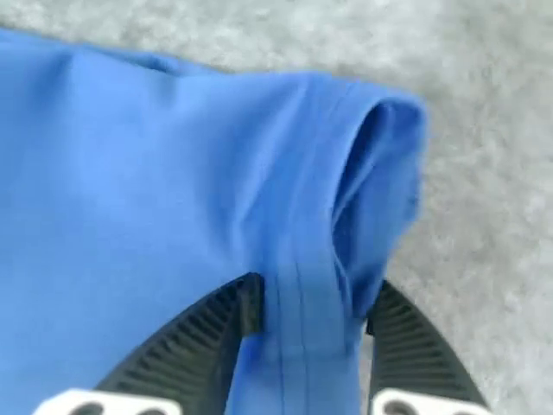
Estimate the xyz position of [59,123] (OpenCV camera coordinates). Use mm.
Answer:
(-69, -26, 119)

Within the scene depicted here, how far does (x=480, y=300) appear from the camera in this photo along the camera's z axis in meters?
0.17

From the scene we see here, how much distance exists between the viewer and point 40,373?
14.0 centimetres

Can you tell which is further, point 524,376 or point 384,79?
point 524,376

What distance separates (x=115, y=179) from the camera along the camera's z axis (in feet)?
0.41

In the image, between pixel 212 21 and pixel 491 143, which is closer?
pixel 212 21

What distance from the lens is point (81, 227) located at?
0.13 metres

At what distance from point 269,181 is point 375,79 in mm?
54

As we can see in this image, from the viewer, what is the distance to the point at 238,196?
5.07 inches

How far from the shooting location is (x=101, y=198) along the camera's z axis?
0.13m

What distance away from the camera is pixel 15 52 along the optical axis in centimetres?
11.3

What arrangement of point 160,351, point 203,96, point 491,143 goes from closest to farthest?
point 160,351, point 203,96, point 491,143

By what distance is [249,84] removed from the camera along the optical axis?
0.12 meters

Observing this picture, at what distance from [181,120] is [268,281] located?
2.27 inches

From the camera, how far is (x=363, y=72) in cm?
13.7

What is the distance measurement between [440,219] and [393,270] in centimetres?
2.8

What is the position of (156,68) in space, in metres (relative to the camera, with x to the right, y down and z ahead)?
(-0.039, -0.043, 0.120)

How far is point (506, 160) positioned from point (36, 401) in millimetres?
202

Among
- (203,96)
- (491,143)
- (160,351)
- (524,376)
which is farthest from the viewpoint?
(524,376)

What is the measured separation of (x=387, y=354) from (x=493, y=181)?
0.10 meters

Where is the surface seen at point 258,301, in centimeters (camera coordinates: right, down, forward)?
(-0.8, 2.9, 12.3)

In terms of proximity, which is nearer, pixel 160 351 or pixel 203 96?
pixel 160 351

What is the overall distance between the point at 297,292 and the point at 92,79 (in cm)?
8.9
